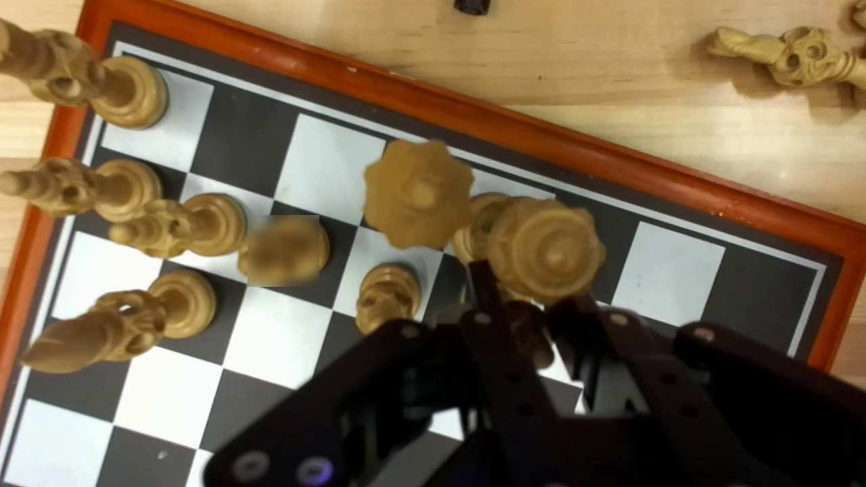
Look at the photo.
Of the two, the white rook and the scalloped crown, which is closest to the camera? Answer: the scalloped crown
What does the scalloped crown measure across? Answer: 2.4 cm
